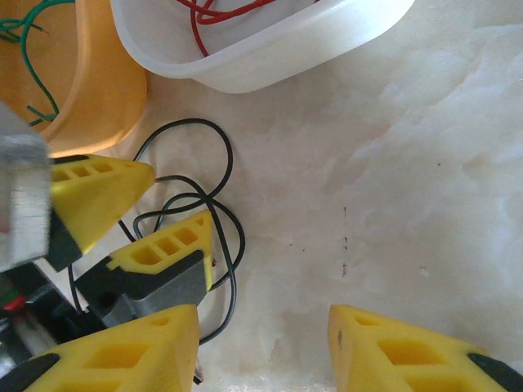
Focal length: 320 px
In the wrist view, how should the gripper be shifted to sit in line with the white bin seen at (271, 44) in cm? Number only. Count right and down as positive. (+0.4, -7.3)
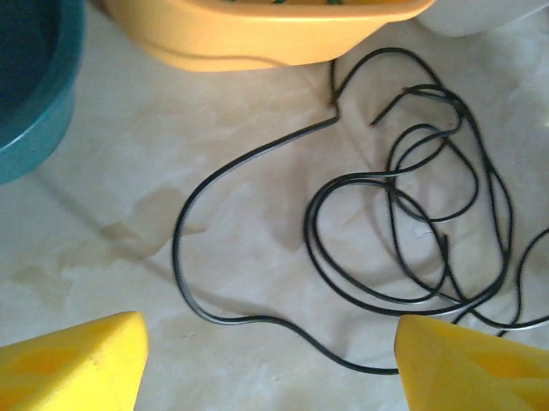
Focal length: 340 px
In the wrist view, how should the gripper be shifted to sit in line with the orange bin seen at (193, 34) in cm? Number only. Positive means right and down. (-2.9, -7.5)
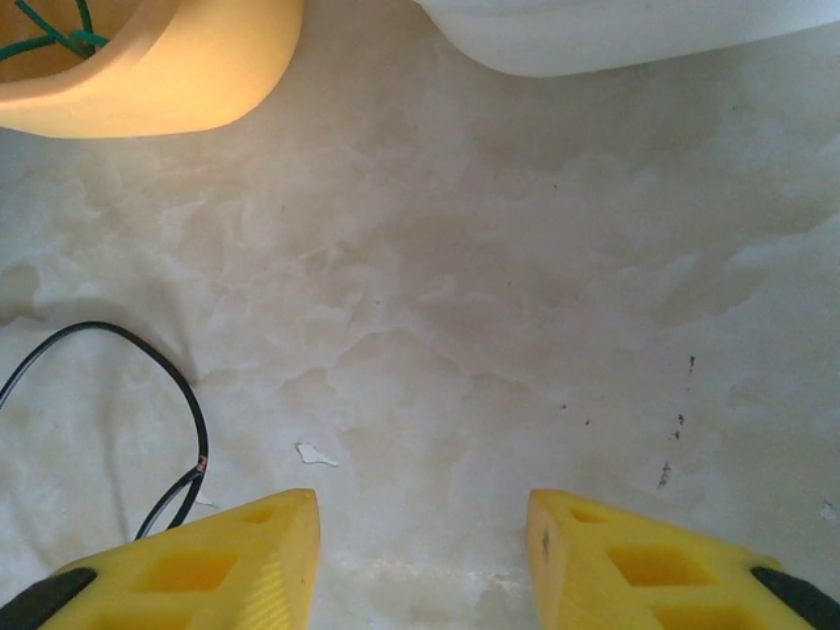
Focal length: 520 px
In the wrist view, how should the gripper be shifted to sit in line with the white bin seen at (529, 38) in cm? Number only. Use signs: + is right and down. (+2.5, -8.0)
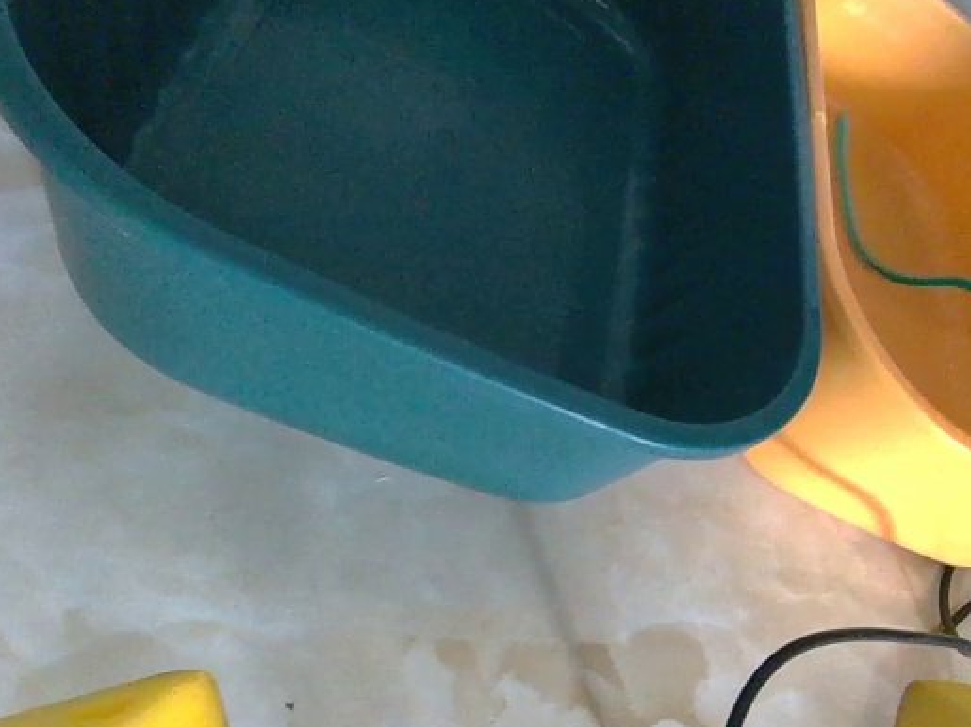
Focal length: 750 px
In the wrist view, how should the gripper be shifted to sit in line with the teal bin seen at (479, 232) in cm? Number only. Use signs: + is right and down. (-2.3, -3.3)
